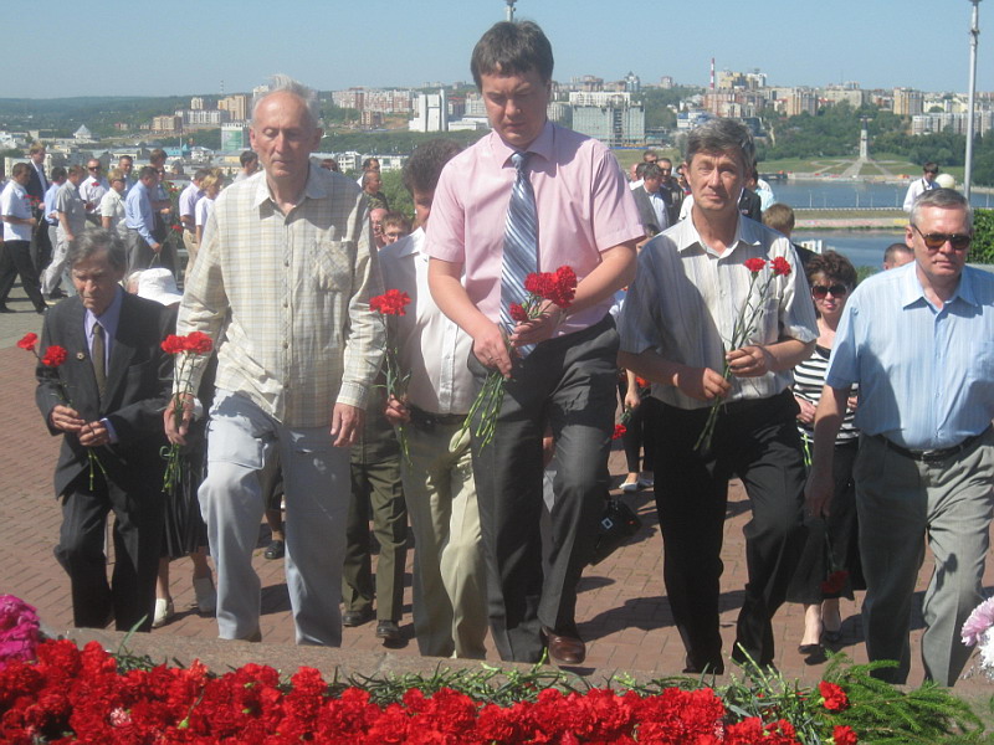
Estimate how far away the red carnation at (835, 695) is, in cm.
309.8
